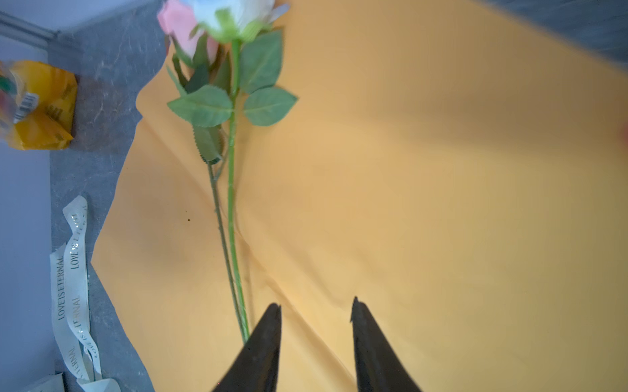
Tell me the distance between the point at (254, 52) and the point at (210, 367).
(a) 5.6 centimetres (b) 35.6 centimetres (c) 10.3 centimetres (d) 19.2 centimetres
b
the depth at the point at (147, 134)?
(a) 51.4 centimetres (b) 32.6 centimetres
b
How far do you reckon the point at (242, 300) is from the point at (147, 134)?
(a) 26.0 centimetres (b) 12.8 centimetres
a
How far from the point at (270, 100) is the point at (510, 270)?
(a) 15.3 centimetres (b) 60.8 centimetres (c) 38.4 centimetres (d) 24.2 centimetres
d
